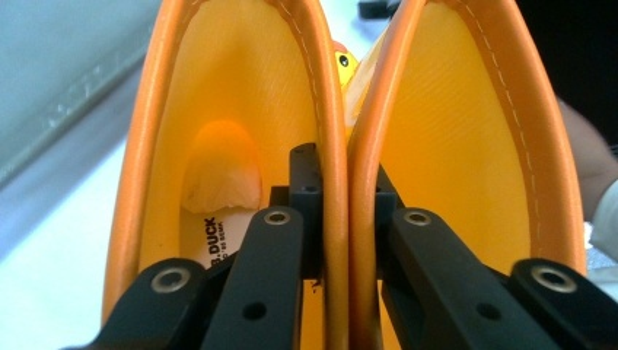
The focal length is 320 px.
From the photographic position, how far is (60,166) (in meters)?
0.286

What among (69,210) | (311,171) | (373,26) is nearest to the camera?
(311,171)

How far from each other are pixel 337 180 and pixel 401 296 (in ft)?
0.107

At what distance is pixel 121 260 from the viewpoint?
0.075 meters

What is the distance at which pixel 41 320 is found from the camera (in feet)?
0.865

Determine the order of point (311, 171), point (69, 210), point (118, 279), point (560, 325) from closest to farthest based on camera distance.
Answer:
point (560, 325), point (118, 279), point (311, 171), point (69, 210)

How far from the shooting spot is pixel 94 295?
27.9cm

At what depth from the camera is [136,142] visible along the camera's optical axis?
80mm

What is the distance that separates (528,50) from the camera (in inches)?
5.61

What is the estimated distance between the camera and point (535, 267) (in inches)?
2.50

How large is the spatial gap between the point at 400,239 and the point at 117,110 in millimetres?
328

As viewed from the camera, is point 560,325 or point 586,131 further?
point 586,131

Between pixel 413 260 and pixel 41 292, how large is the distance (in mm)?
331

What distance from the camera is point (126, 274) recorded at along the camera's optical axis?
7.4 cm

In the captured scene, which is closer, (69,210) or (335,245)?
(335,245)

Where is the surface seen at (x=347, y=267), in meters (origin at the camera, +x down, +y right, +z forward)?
(0.024, 0.010, 0.082)

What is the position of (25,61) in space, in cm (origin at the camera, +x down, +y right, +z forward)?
(-10.3, -25.9, 28.8)

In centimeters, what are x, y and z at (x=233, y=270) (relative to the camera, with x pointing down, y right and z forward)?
(1.8, -1.4, 6.0)

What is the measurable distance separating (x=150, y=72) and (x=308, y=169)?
52mm

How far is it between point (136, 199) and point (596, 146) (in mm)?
593

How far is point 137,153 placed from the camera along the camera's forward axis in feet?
0.263

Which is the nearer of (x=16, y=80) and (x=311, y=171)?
(x=311, y=171)

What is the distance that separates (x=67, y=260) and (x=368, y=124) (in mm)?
309
